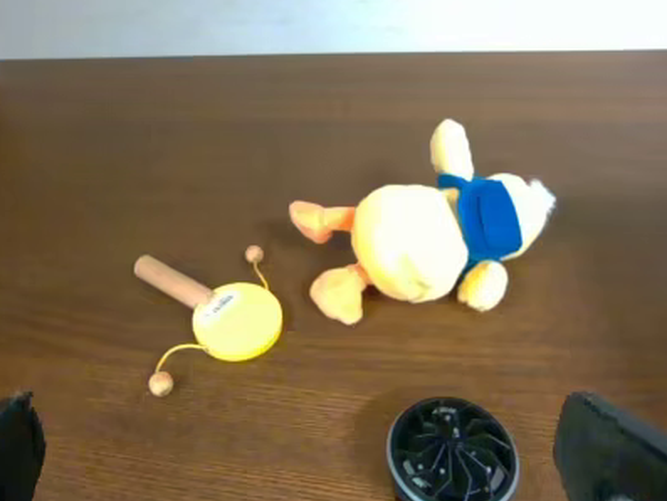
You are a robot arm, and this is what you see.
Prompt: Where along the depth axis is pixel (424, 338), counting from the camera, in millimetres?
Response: 301 mm

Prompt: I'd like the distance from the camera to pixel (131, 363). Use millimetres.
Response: 297 mm

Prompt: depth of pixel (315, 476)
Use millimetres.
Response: 246 mm

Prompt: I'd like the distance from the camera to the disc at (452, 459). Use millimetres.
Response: 222 mm

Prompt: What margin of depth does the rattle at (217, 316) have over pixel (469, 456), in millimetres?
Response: 80 mm

